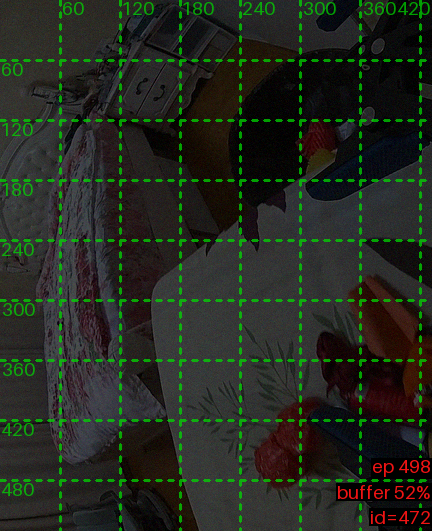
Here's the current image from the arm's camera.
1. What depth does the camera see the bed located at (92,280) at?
Estimated at 74.2 cm.
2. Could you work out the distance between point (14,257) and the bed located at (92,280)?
Around 239.3 cm, point to point.
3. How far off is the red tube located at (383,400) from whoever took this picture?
Estimated at 12.9 cm.
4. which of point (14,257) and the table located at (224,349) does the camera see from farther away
The farther one is point (14,257).
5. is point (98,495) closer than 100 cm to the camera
No.
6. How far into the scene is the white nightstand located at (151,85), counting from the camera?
Close to 148.1 cm.
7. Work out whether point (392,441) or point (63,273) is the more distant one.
I'd go with point (63,273).
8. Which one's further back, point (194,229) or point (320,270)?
The more distant is point (194,229).
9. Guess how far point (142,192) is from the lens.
Somewhere near 109.8 cm.
